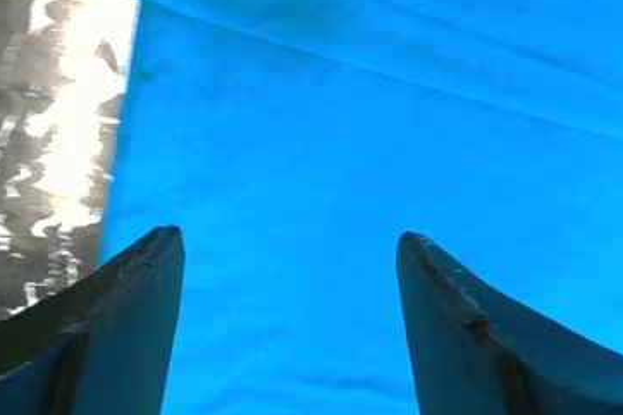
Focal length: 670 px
* **forward TCP travel left to the blue cloth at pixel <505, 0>:** 0.089 meters
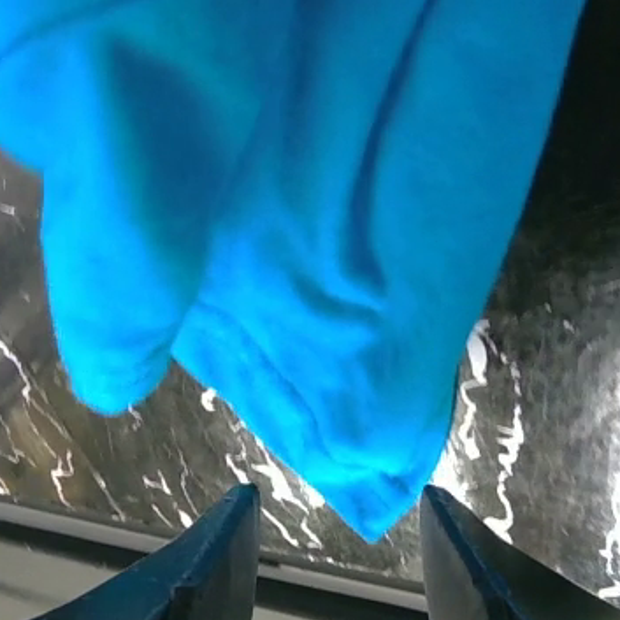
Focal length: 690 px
* **forward TCP travel left to the fabric at pixel <287, 167>:** 0.030 meters
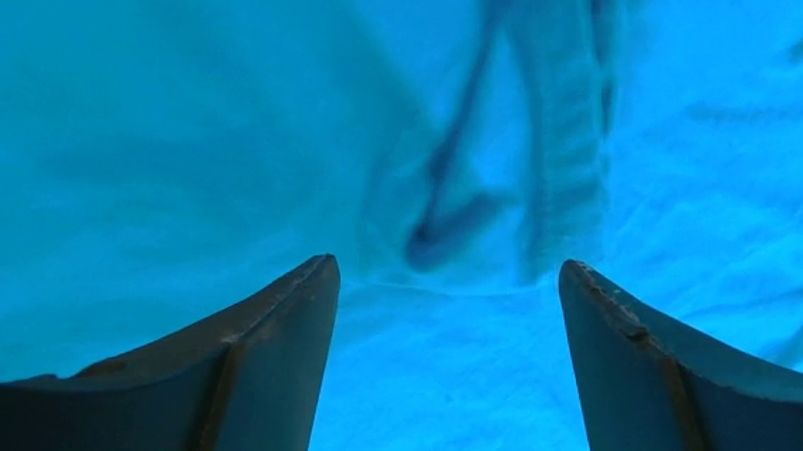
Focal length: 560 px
* **forward TCP travel left to the blue cloth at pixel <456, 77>:** 0.059 meters
